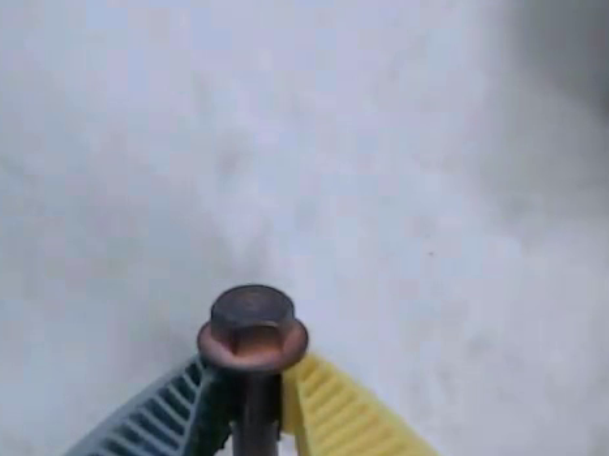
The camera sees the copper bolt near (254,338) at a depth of 113 millimetres.
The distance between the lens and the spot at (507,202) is 157 millimetres.
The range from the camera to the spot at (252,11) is 157 millimetres.
